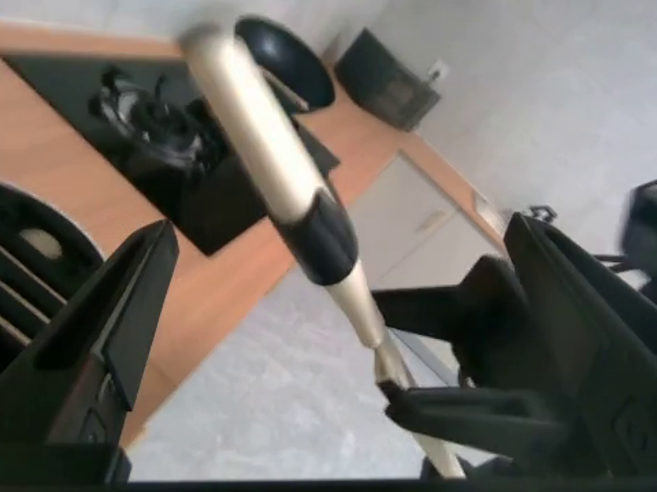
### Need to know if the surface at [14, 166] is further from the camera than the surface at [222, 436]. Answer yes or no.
No.

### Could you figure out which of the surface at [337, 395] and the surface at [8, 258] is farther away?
The surface at [337, 395].

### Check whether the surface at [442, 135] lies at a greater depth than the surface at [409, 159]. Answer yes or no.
Yes.

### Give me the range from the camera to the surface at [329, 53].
About 6.1 feet.

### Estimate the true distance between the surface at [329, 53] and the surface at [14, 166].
About 5.2 feet.

